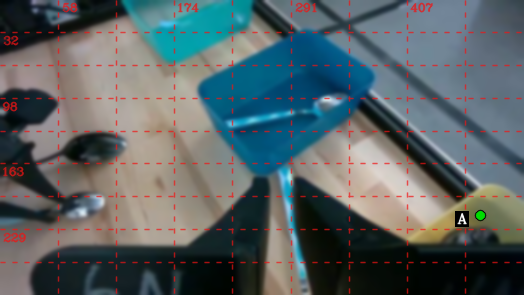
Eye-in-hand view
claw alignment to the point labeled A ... 195 millimeters right, 92 millimeters down.
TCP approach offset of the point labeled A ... 112 millimeters.
